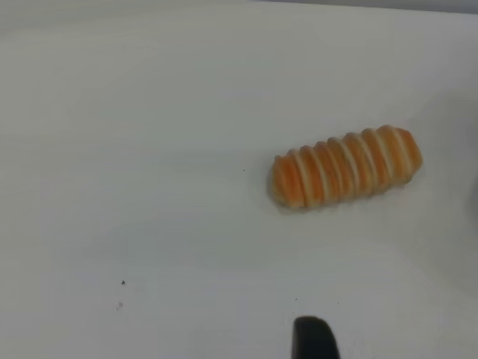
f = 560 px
| the bread at pixel (359, 165) overall length | 14.6 cm. |
| required jaw opening for the bread at pixel (359, 165) | 5.9 cm. |
